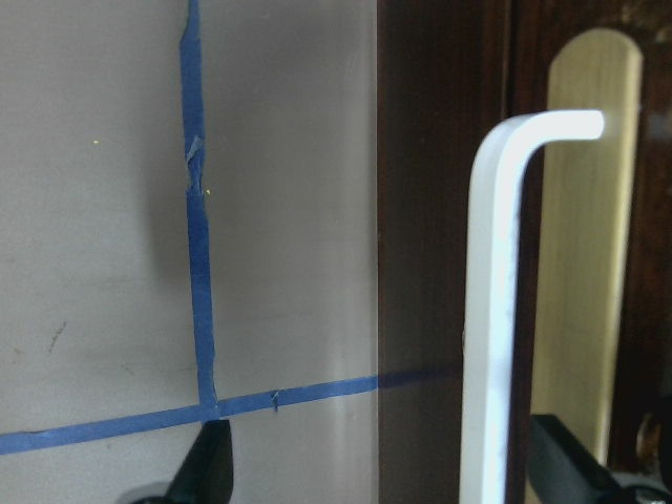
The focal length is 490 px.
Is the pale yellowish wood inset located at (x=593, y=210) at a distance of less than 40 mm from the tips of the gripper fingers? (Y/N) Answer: N
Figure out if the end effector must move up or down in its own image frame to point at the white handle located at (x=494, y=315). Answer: Up
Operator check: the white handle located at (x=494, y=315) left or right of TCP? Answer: Right
